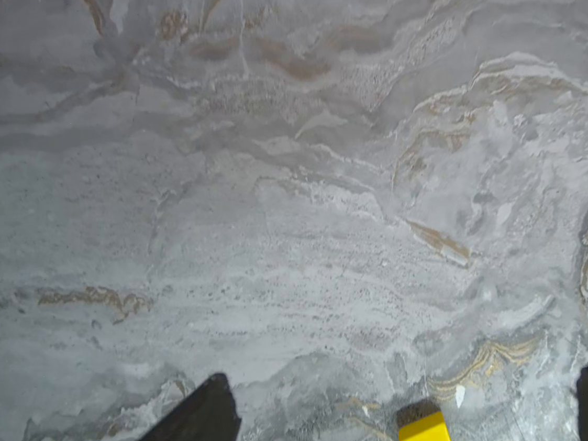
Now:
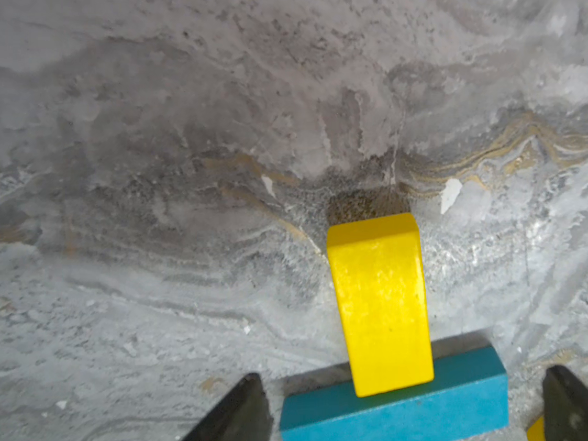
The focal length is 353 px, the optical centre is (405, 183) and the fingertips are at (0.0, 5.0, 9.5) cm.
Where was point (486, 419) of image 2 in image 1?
out of view
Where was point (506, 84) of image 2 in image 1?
[471, 329]
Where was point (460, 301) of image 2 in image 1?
out of view
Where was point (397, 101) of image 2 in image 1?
[420, 352]
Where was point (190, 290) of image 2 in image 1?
out of view
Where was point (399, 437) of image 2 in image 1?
out of view
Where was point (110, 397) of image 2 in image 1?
out of view
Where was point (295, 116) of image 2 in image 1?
[374, 371]
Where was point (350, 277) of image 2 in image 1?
out of view
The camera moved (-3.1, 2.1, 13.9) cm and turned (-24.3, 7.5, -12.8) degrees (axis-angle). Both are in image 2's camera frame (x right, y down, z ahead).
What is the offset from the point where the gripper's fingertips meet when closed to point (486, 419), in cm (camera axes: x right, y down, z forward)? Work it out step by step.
Same point in image 1: out of view, so can't triangulate
Depth by eye: about 14.5 cm
Right of the camera: about 3.4 cm
Down from the camera: about 9.1 cm
Offset = (right, down, depth) - fingertips = (3.4, 9.1, 14.5) - (0.0, 5.0, 9.5) = (3.4, 4.1, 5.0) cm
Would the fingertips close on that exact spot? no
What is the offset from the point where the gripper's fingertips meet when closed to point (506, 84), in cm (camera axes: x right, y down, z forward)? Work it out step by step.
Same point in image 1: (471, 329)
Lens distortion: small
Without the rotation = (471, 329) rotated by (24.3, -7.5, 12.8) degrees = (406, 177)
Shift in x = 406 - 506 = -100 px
Pixels from centre = 406 - 405 = 1 px
Depth = (focal length * move right - pixels from centre * move ahead) / shift = (353 * (-3.1) - 1 * 13.9) / (-100) = (-1094.3 - 13.9) / (-100) = -1108.2 / (-100) = 11.1 cm
Right of the camera: about 3.2 cm
Down from the camera: about -2.9 cm
Offset = (right, down, depth) - fingertips = (3.2, -2.9, 11.1) - (0.0, 5.0, 9.5) = (3.2, -7.9, 1.6) cm
Would the fingertips close on that exact spot? no
